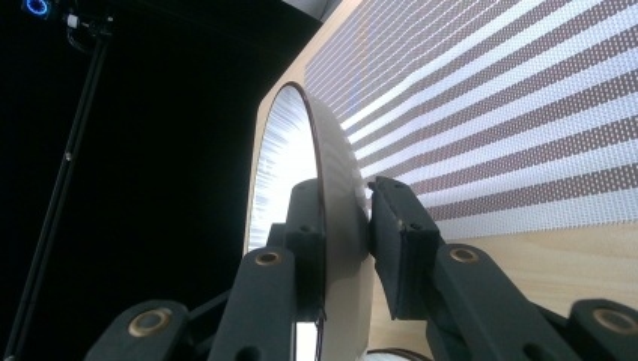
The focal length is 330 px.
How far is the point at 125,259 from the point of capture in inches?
43.94

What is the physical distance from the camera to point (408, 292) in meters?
0.078

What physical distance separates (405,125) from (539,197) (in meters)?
0.131

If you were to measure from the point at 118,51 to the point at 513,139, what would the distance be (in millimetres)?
1453

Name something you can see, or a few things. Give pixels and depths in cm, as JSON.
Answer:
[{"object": "striped placemat", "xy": [510, 113], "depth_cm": 20.8}]

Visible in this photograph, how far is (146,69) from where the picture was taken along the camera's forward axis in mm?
1287

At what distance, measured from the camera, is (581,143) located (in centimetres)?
17.1

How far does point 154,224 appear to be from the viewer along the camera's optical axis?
1.187 meters

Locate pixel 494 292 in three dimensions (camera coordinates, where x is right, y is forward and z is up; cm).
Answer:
(3.2, 5.9, -2.0)

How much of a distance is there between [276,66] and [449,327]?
1500mm

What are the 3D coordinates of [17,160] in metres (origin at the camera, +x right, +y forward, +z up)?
(-0.969, 1.045, 0.065)

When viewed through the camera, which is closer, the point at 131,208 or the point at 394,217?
the point at 394,217

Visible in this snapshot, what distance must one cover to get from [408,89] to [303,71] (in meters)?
0.273

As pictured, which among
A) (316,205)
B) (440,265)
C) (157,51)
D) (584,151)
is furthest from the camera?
(157,51)

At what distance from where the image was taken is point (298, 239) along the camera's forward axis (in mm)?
78

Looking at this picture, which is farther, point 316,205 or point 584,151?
point 584,151

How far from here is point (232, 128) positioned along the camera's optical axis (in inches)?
55.58

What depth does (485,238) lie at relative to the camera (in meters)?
0.209
